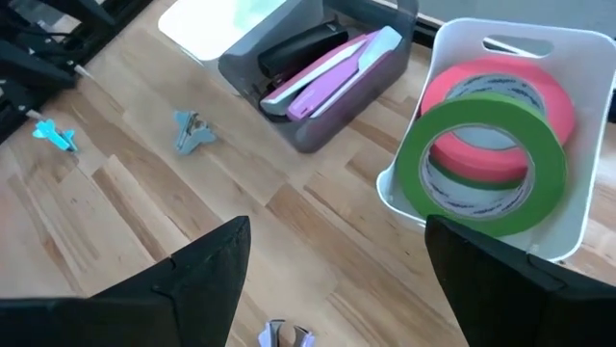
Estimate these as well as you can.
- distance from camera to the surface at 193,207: 38.5 cm
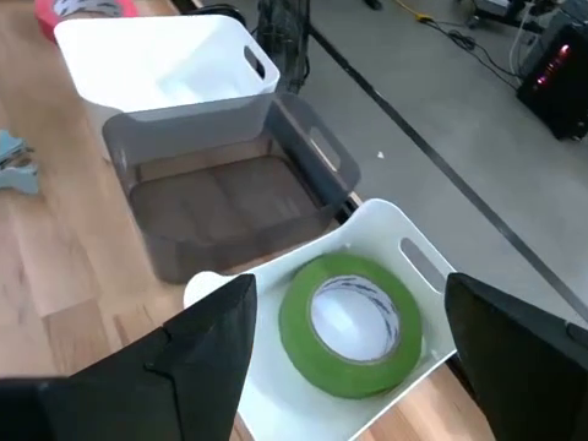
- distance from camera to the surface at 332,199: 40.9 cm
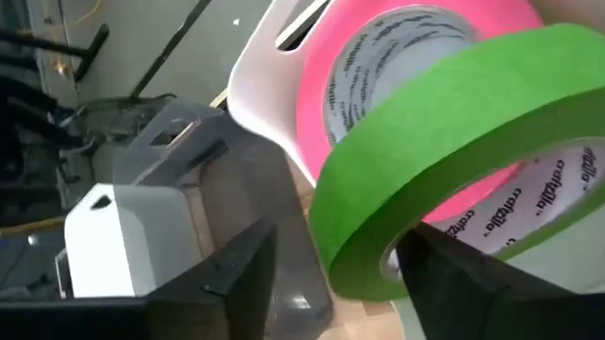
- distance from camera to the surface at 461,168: 7.5 cm
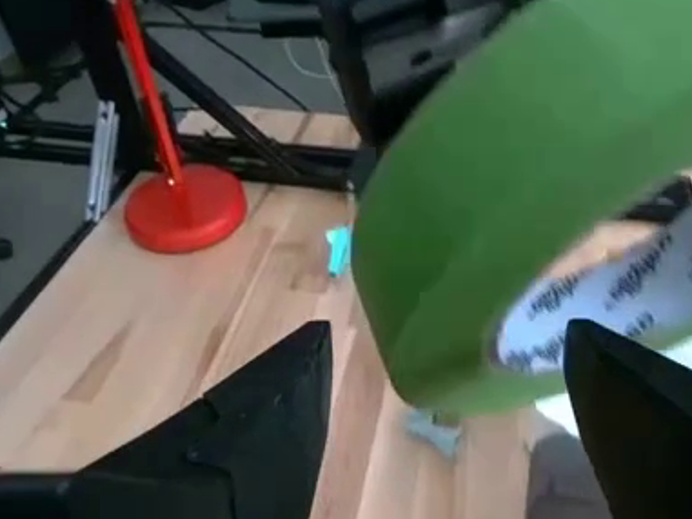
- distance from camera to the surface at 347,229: 67.9 cm
